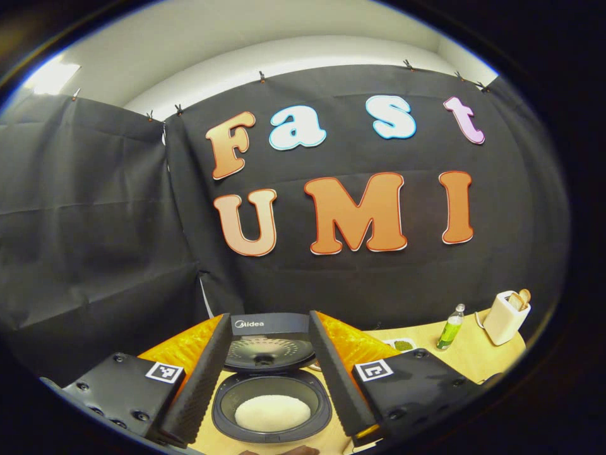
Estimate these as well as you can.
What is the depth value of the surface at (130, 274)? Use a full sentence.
The surface at (130, 274) has a depth from the camera of 0.552m.
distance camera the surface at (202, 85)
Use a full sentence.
The camera is separated from the surface at (202, 85) by 0.908m.
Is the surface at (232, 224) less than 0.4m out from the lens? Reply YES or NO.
NO.
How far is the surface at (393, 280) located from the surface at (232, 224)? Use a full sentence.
Between the surface at (393, 280) and the surface at (232, 224), the distance is 0.728m.
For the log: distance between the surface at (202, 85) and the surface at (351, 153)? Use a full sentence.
The surface at (202, 85) and the surface at (351, 153) sit about 1.152m from each other.
